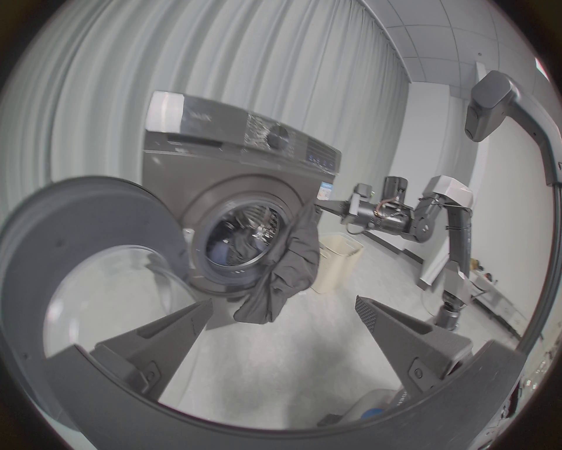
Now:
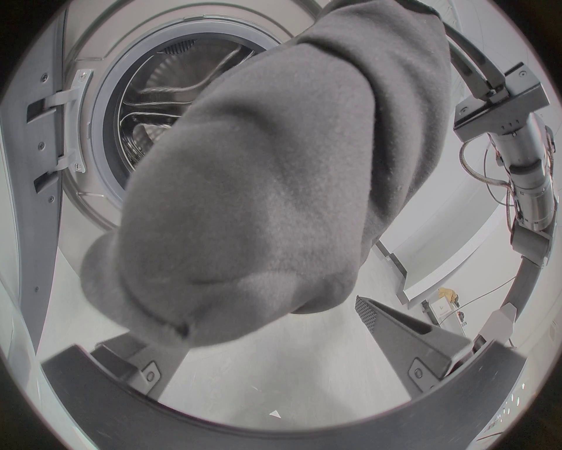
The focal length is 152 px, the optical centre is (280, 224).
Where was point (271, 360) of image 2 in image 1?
[311, 355]
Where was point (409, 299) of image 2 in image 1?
[429, 283]
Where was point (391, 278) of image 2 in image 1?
[408, 271]
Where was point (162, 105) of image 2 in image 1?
hidden
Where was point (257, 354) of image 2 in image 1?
[300, 352]
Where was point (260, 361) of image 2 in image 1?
[303, 356]
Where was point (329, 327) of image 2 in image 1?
[353, 326]
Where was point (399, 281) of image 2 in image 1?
[417, 270]
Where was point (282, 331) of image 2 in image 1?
[314, 334]
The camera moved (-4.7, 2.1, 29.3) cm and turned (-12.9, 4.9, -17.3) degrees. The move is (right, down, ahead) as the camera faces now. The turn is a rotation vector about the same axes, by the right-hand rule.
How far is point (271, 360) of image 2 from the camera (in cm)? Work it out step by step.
Match in image 1: (311, 355)
Lens distortion: too large to triangulate
Depth by eye ~ 41.2 cm
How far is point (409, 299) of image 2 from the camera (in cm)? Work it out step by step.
Match in image 1: (429, 283)
Lens distortion: too large to triangulate
Depth by eye ~ 117.3 cm
